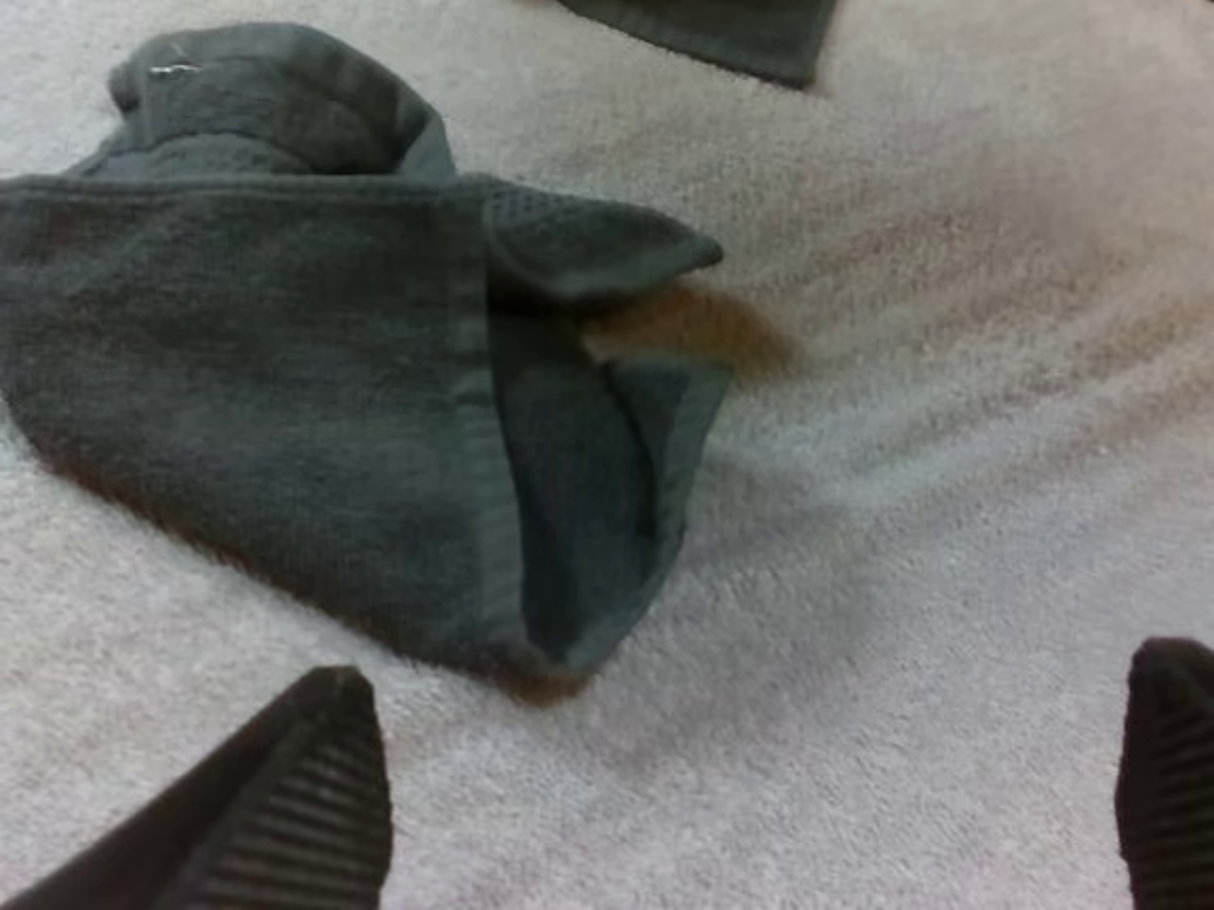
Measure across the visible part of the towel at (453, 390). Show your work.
True size: about 20.0 cm
Edge pixels: (48, 177), (682, 511)
Size in the image = sqrt((682 - 48)^2 + (511 - 177)^2) = 717 px
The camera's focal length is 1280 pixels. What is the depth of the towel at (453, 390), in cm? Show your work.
Depth = focal length * true size / size in the image = 1280 * 20.0 / 717 = 35.7 cm
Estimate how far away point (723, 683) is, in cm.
35.9
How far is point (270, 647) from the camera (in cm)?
33.7
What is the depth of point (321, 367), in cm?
36.7
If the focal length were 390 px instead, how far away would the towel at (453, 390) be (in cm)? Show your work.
Depth = focal length * true size / size in the image = 390 * 20.0 / 717 = 10.9 cm
